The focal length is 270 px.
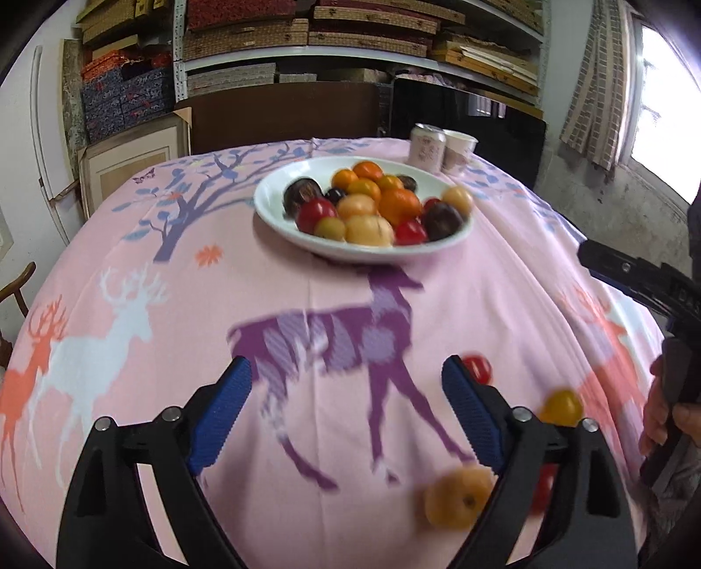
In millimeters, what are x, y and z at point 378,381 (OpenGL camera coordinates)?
(21, -60, -169)

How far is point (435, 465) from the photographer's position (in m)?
0.127

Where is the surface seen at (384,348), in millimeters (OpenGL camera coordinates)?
(27, -42, -187)

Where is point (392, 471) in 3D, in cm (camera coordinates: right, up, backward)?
(2.6, -10.3, -12.6)

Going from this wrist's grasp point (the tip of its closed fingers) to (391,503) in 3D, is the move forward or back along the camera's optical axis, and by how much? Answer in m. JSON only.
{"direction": "back", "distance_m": 0.019}

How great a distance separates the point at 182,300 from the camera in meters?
0.204

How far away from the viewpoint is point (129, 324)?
176mm

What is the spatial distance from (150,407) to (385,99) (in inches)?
49.85

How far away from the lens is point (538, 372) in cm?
17.1

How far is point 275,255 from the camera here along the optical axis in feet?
0.829

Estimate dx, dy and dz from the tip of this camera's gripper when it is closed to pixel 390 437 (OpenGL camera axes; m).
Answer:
(0.026, -0.054, -0.011)

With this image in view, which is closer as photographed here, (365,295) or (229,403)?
(229,403)

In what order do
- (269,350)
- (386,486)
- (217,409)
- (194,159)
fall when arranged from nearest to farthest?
1. (217,409)
2. (386,486)
3. (269,350)
4. (194,159)

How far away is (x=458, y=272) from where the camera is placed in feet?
0.831

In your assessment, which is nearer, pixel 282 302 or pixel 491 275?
pixel 282 302

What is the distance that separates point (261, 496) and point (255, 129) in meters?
1.187

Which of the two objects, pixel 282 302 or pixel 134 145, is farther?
pixel 134 145

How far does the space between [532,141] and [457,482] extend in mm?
1656

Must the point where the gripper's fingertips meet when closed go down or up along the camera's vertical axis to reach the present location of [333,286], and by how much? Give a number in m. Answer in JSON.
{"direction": "up", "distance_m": 0.037}

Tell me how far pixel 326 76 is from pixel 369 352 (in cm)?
128.3

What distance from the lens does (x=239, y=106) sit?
864mm

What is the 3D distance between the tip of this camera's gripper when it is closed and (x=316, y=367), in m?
0.050

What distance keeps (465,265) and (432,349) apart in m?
0.119

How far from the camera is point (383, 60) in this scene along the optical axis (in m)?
0.875

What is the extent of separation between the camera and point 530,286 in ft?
0.801

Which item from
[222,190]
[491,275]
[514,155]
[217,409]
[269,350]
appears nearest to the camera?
[217,409]

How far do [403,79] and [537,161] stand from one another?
0.939 metres
